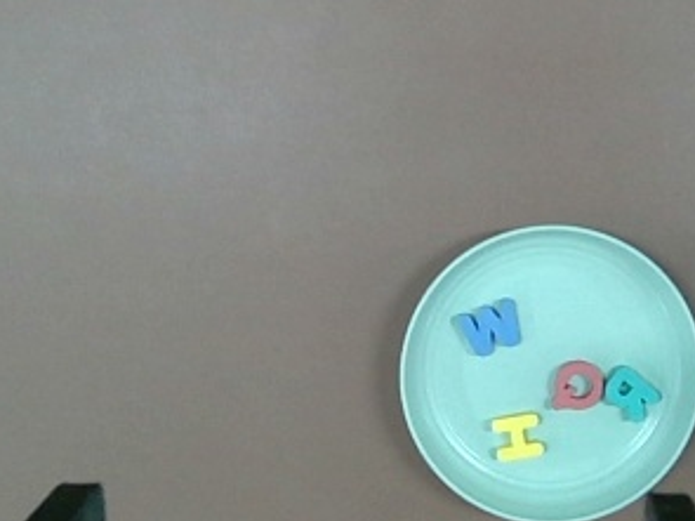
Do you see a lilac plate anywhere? No
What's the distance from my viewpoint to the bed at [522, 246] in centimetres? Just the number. No bed in view
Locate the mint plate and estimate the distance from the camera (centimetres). [559, 284], 61.0 centimetres
